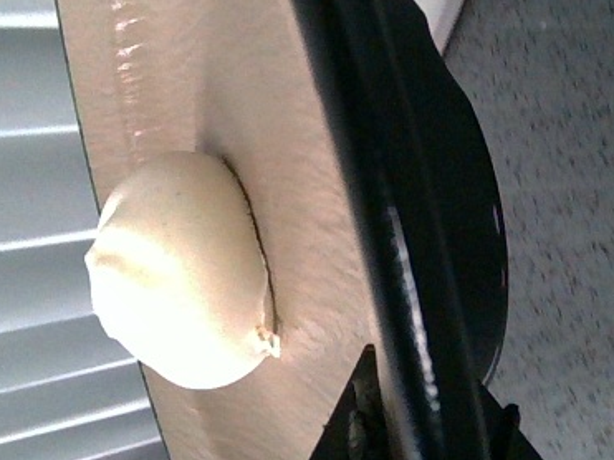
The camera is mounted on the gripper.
[request] Please report the distance between the lens and the bun at (x=181, y=272). Measure in cm. Just the number.
[reply] 15.7
[request] So how far away from us is the point at (x=209, y=358) in this picture (cm)? Just the number.
[reply] 16.1
[request] Camera distance of the point at (x=540, y=28) (cm)? Just the number.
[reply] 20.6
[request] Is the point at (x=528, y=263) farther from the camera than the point at (x=265, y=359), or is it the other way around?
[reply] point at (x=528, y=263)
[request] Find how much deeper the point at (x=462, y=55) is than the point at (x=254, y=181) in this image. Measure in cm. Just the number.
[reply] 8.1
[request] Distance from camera to the point at (x=230, y=5): does it exceed 40cm? Yes or no?
[reply] No.
[request] I'm wondering how far the point at (x=462, y=55) is from the point at (x=265, y=359). Measure in cm. Just the number.
[reply] 14.1
